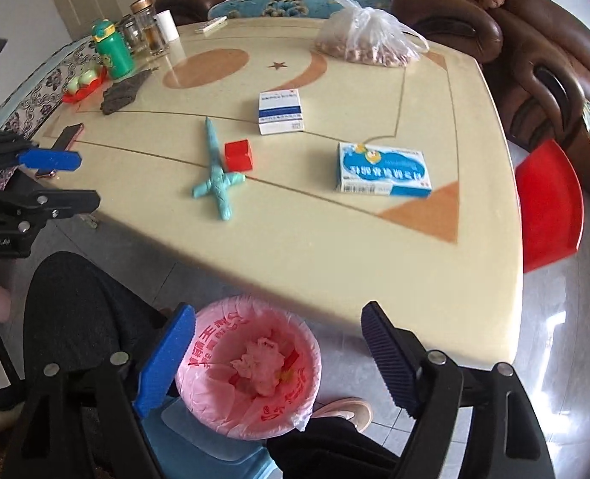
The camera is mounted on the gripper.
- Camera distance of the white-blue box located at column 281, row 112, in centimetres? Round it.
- About 33 cm
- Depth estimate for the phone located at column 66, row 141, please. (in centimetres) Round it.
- About 39 cm
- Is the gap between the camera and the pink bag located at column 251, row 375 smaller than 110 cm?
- Yes
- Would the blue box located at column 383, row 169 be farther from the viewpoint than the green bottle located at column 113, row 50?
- No
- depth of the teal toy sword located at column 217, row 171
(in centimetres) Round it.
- About 30 cm
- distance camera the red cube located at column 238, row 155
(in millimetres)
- About 291 mm
